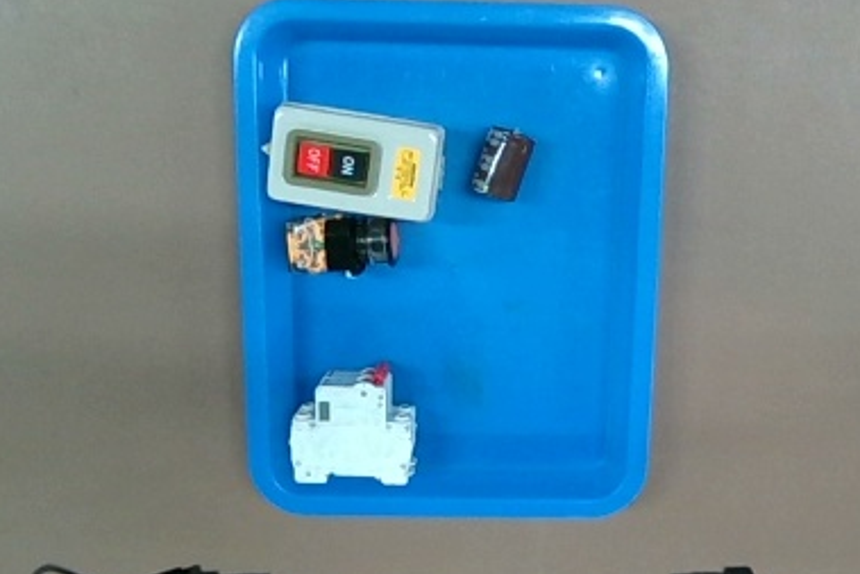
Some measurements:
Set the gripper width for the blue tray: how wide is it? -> 26.1 centimeters
